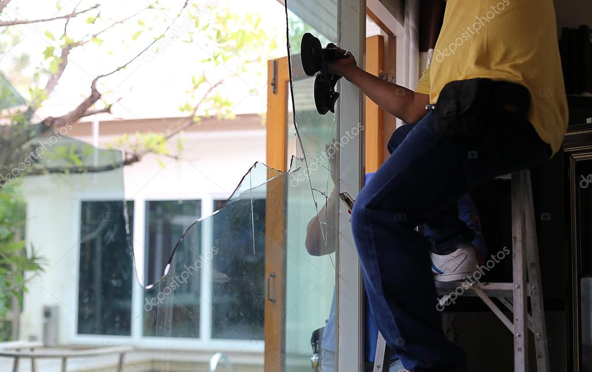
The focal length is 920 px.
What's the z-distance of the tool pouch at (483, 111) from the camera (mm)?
Approximately 2487 mm.
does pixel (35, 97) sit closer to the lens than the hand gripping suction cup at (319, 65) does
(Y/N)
Y.
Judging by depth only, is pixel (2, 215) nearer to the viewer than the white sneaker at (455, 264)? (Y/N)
Y.
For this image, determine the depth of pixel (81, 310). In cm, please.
Approximately 247.3 cm.
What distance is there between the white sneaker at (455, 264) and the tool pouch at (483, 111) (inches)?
Approximately 25.5 in.
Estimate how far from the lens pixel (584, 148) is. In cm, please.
Approximately 343.1 cm.
